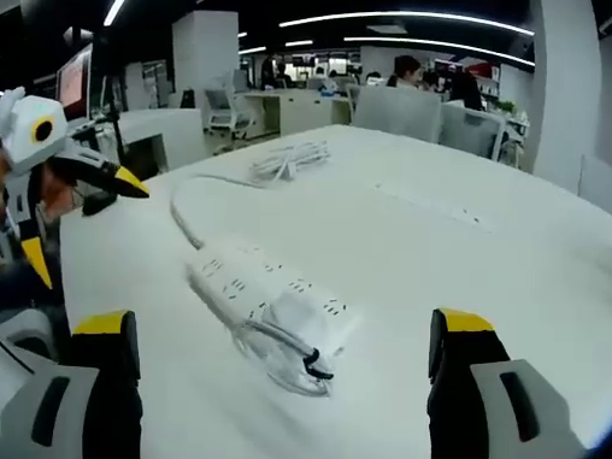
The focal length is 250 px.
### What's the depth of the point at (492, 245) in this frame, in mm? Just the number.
350

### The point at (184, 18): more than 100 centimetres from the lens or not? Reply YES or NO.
YES.

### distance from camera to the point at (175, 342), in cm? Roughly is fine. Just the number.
22

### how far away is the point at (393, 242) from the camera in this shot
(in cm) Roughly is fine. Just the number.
37

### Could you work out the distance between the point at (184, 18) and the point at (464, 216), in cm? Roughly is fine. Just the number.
516

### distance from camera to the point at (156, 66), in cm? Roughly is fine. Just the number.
359

